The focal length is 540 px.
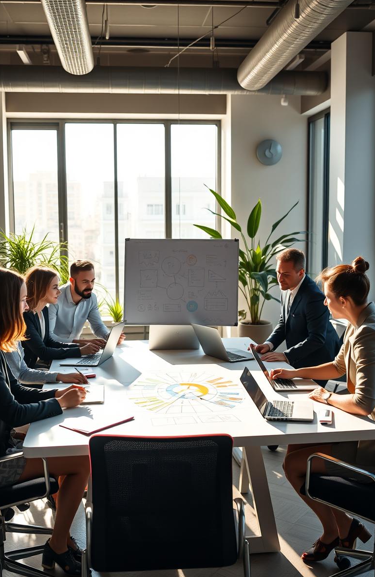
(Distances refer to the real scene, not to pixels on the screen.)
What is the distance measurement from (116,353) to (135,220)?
354 cm

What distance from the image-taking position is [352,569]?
211 centimetres

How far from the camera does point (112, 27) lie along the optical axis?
17.5 feet

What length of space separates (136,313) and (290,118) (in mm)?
3818

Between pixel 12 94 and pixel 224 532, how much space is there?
5.70m

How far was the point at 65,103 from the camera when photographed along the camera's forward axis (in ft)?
20.2

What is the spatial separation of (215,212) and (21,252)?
253cm

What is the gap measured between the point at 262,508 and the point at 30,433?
121cm

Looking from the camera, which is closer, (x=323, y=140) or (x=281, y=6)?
(x=281, y=6)

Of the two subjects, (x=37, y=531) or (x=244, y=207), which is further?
(x=244, y=207)

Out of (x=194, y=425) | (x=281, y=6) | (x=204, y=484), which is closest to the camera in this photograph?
(x=204, y=484)

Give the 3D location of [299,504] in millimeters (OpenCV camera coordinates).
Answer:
(623, 1203, 2992)

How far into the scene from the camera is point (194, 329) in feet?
11.5

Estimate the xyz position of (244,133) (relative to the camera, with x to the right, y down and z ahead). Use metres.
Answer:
(0.65, -1.78, 6.26)

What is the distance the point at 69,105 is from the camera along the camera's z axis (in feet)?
20.3

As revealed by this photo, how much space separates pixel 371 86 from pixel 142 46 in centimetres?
234

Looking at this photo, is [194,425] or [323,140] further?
[323,140]

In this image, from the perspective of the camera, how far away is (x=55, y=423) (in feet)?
6.85

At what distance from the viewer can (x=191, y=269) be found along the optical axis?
3.57m

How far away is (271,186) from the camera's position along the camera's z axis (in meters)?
6.37

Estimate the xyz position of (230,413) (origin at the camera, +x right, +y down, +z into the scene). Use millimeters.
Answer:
(173, 510, 2187)

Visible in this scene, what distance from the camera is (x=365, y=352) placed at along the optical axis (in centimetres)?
218

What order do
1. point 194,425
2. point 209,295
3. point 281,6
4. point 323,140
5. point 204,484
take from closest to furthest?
point 204,484 < point 194,425 < point 209,295 < point 281,6 < point 323,140
